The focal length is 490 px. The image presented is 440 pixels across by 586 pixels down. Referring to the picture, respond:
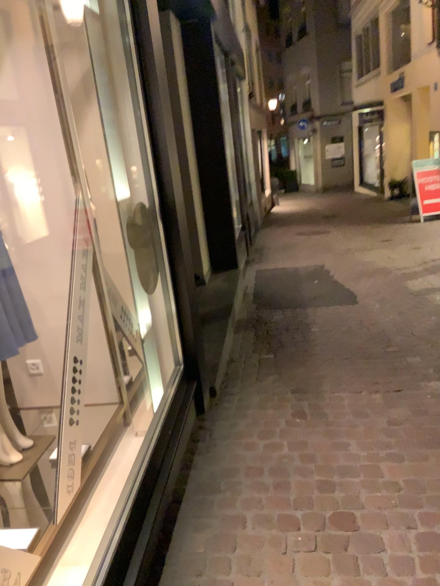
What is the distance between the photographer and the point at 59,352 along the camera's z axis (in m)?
2.68

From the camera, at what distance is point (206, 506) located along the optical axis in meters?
1.99

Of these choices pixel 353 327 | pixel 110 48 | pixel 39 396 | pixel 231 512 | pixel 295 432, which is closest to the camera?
pixel 231 512

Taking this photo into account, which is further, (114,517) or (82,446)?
(82,446)

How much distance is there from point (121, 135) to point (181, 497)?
1669 mm

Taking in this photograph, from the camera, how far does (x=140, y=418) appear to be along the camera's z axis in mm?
2787

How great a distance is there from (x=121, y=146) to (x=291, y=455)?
1.68 m

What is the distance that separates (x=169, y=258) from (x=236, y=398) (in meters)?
0.98

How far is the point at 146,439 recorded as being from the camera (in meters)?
2.02

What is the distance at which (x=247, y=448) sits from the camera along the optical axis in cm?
237

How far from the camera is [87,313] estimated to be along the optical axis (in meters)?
2.60

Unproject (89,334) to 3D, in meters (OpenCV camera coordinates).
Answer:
(-0.69, 0.25, 2.61)

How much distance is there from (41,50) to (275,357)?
2387 millimetres

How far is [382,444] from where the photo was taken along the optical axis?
2.30m

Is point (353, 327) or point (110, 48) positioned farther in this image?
point (353, 327)

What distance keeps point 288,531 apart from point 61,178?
1.92 meters

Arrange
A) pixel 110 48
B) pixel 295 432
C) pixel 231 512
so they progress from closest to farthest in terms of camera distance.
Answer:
pixel 231 512 < pixel 110 48 < pixel 295 432

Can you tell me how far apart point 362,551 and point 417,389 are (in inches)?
53.3

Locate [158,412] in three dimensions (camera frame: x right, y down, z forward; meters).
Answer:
(-0.27, 0.55, 2.13)

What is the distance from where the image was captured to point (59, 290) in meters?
2.63

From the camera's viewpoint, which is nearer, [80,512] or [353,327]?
[80,512]

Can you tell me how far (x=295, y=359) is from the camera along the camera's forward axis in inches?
136

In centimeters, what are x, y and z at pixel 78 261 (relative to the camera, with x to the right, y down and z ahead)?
(-73, -13, 254)
